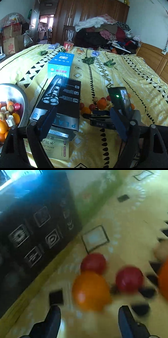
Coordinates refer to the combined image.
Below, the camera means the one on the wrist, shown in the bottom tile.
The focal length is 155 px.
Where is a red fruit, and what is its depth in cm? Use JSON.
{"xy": [128, 276], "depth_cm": 13.4}
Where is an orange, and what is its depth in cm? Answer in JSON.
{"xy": [90, 291], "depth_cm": 13.5}
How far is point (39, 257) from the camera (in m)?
0.142
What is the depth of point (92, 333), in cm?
13.3
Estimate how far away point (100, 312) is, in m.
0.143
